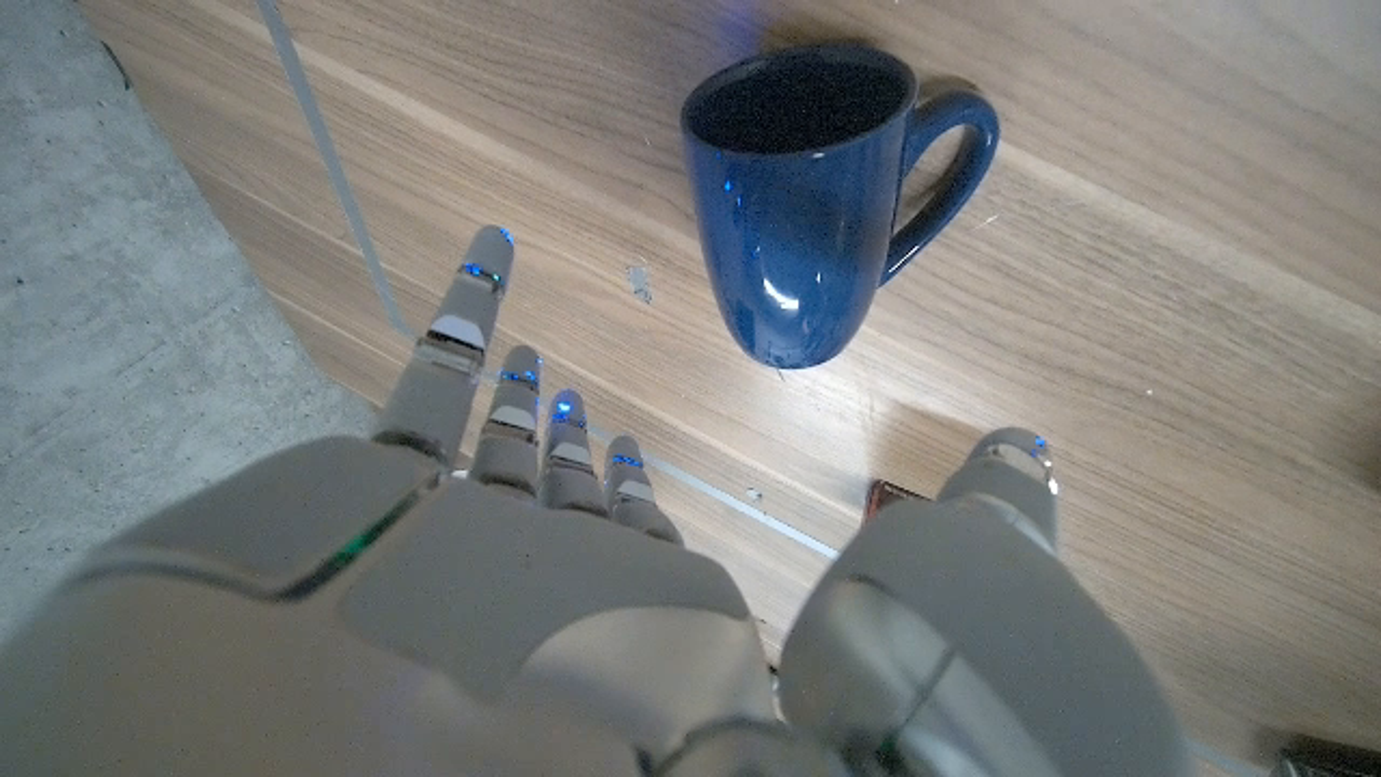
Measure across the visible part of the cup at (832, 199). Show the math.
Real size ≈ 11.5 cm
Edges: (699, 86), (907, 262)
Size in the image = √((907 − 699)² + (262 − 86)²) = 272 px
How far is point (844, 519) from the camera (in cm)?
42.7
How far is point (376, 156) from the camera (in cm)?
35.2
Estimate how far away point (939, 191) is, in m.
0.208
